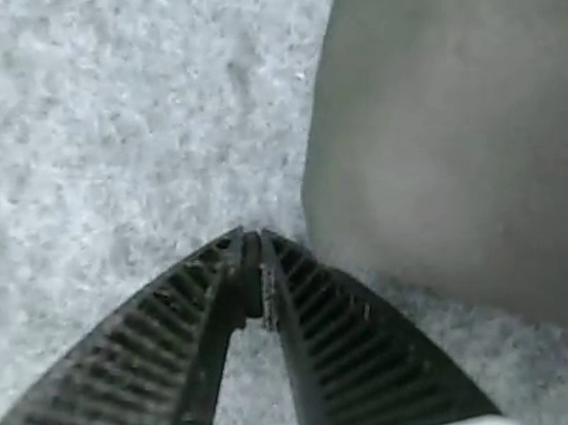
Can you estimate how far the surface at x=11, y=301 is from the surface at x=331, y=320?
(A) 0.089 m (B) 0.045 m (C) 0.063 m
(C) 0.063 m
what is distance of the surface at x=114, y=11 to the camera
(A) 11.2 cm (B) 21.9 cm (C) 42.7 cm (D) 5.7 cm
(A) 11.2 cm
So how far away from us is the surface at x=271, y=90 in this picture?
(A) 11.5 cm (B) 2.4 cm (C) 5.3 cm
(A) 11.5 cm
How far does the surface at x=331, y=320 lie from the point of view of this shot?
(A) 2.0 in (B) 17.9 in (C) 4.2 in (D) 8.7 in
(C) 4.2 in
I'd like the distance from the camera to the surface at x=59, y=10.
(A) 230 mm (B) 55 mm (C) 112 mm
(C) 112 mm
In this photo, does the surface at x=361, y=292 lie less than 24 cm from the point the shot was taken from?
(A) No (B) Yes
(B) Yes
